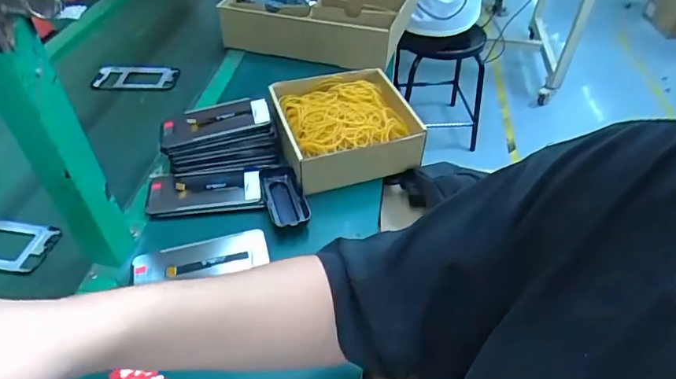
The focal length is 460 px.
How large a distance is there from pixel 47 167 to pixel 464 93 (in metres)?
1.968

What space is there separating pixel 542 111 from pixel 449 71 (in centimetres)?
61.9

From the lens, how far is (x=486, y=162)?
2.147m

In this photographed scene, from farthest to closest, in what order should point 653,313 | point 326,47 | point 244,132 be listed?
point 326,47
point 244,132
point 653,313

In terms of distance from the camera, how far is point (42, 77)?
0.401 metres

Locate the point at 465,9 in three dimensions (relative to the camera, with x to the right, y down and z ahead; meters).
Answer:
(0.471, -0.665, 1.714)

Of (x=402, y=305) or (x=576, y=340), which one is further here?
(x=402, y=305)

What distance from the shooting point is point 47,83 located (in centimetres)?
40.8

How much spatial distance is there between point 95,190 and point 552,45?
8.104 ft

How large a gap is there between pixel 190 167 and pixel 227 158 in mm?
54

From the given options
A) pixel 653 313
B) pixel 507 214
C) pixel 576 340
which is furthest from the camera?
pixel 507 214

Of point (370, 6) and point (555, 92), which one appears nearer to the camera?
point (370, 6)

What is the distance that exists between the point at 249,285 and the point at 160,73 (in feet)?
2.368

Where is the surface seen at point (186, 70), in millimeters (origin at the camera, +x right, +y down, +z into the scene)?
(-308, -242, 928)

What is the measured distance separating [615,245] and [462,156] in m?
1.935

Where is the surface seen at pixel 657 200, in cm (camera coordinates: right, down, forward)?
(15.7, 0.5, 22.9)

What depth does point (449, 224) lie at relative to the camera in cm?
33.1

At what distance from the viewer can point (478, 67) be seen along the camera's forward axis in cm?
212.0

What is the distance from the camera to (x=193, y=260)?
0.541 m

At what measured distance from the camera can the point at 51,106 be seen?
0.418 m

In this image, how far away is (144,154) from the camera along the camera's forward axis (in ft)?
3.170

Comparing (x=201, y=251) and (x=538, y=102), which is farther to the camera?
(x=538, y=102)

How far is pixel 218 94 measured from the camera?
0.941 metres
